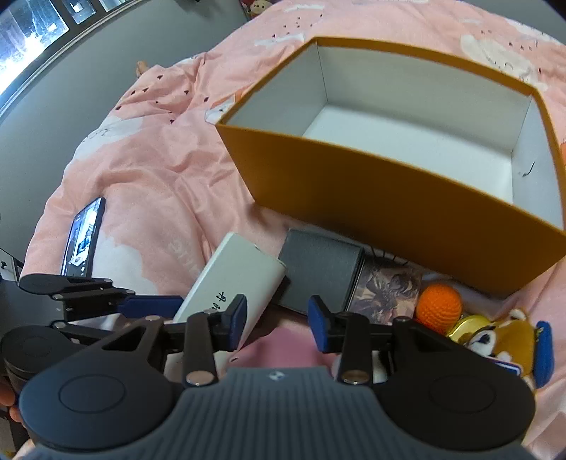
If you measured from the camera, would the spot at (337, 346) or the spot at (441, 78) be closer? the spot at (337, 346)
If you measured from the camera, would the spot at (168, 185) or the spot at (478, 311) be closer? the spot at (478, 311)
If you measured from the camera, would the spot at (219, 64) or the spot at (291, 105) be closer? the spot at (291, 105)
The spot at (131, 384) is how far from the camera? 0.046 meters
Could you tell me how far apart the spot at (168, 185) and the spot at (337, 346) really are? 0.274 meters
